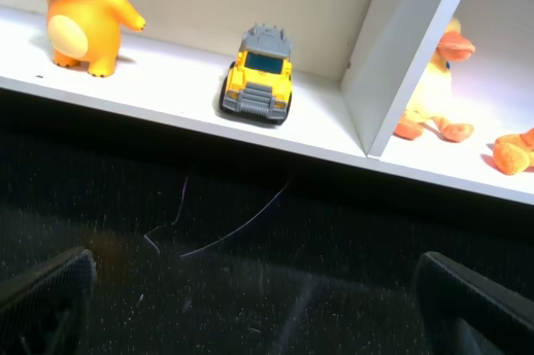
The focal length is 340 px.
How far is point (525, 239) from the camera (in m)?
0.383
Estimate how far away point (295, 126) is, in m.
0.308
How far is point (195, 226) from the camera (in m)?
0.311
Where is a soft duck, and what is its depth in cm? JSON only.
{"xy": [430, 102], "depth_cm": 33.7}
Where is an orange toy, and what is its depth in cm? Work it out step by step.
Pixel: (91, 9)
Endpoints: (47, 30), (141, 30)
Size in the image = 141 - 47 = 94 px
Real size ≈ 8.3 cm
Depth = focal length · real size / size in the image = 340 · 8.3 / 94 = 30.0 cm
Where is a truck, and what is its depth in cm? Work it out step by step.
Pixel: (256, 92)
Endpoints: (231, 64), (290, 79)
Size in the image = √((290 - 231)² + (79 - 64)²) = 61 px
Real size ≈ 5.2 cm
Depth = focal length · real size / size in the image = 340 · 5.2 / 61 = 29.0 cm
